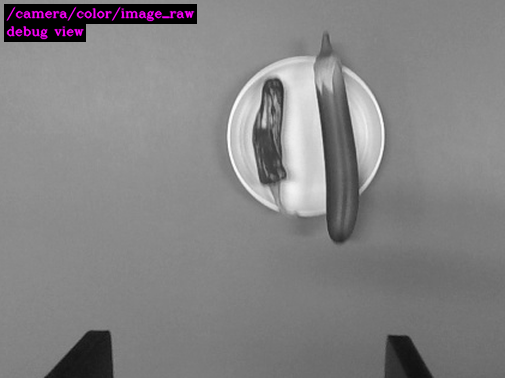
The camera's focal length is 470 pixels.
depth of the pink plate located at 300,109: The pink plate located at 300,109 has a depth from the camera of 604 mm.
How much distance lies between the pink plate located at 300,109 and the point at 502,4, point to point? Taking depth into account, the pink plate located at 300,109 and the point at 502,4 are 298 mm apart.
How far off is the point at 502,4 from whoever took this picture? The point at 502,4 is at a depth of 582 mm.
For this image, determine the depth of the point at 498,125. The camera's distance to the point at 498,125 comes out to 595 mm.
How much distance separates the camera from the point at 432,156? The point at 432,156 lies at roughly 604 mm from the camera.
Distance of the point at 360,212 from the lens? The depth of the point at 360,212 is 614 mm.
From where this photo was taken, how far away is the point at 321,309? The point at 321,309 sits 628 mm from the camera.
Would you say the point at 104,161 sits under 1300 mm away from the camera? Yes.
